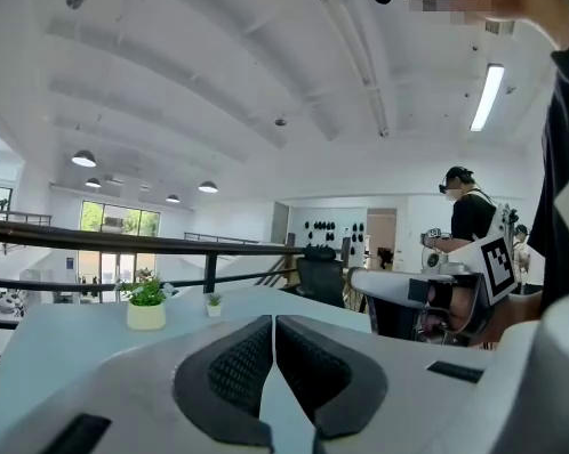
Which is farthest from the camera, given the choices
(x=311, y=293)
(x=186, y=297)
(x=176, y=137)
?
(x=176, y=137)

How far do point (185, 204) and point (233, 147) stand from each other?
3.463 m

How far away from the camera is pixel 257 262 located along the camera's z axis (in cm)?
330.9

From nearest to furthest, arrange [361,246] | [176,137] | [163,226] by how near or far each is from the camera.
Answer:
[176,137] → [361,246] → [163,226]

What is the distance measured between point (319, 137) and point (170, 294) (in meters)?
4.468

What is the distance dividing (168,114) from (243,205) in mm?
3365

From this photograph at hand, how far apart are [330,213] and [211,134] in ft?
14.008

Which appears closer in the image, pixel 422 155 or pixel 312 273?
pixel 312 273

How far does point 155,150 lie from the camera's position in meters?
3.915

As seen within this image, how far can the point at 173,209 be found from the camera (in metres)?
6.031

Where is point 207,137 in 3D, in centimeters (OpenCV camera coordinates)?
(-204.5, -245.3, 411.2)

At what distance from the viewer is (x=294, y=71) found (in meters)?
2.199

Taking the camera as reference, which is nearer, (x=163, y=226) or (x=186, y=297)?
(x=186, y=297)

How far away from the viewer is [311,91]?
2.615 metres

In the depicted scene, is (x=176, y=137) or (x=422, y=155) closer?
(x=422, y=155)

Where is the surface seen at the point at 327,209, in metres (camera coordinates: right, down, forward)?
(1.423, -0.589, 5.684)

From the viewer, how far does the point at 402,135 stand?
294.7 cm

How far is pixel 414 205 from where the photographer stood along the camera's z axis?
2.857m

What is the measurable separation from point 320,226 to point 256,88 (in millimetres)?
4318

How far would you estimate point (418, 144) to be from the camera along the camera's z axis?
2.775 m

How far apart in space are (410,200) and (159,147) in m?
6.255

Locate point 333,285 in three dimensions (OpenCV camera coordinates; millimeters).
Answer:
(489, 583, 1652)

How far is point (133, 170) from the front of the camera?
174.49 inches
